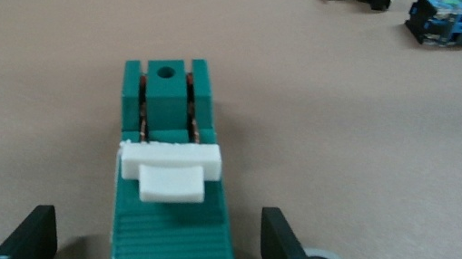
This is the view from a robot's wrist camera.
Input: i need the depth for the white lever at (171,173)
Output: Approximately 129 millimeters
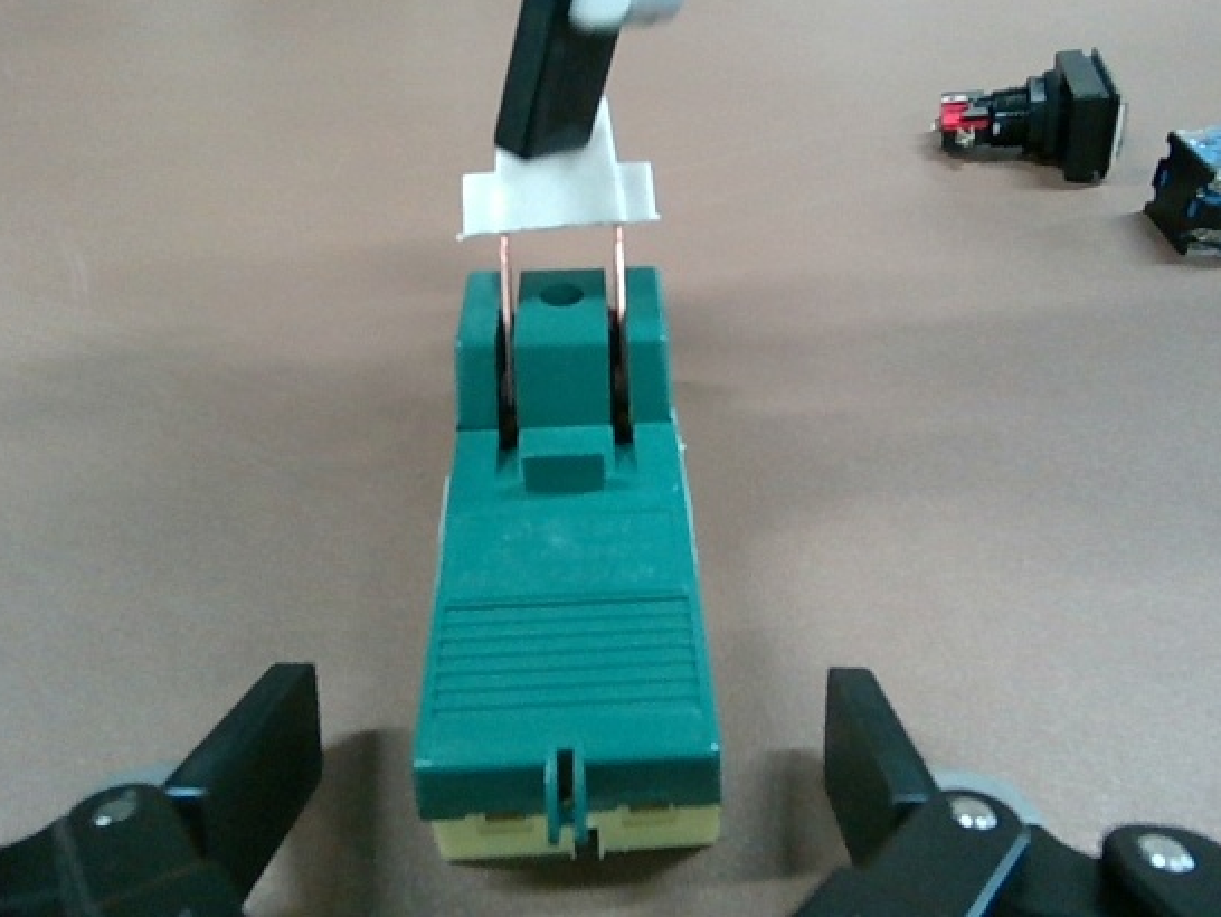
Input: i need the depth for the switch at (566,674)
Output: Approximately 127 millimeters
